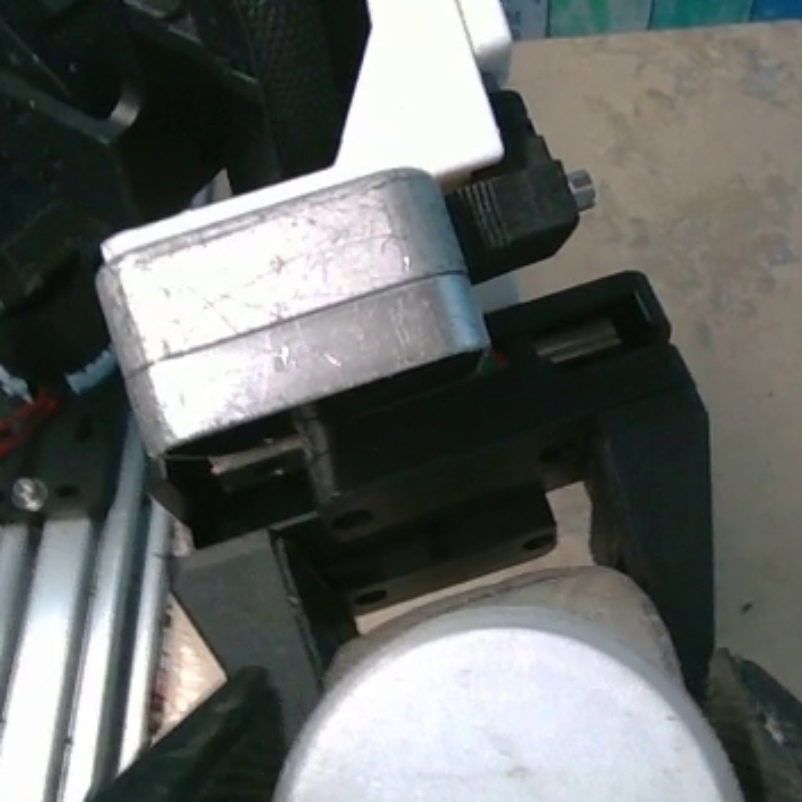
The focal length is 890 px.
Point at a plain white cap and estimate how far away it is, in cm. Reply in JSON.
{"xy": [505, 787], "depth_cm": 7.0}
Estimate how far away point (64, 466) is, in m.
0.426
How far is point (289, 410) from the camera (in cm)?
10.0
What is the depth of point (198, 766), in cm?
7.3
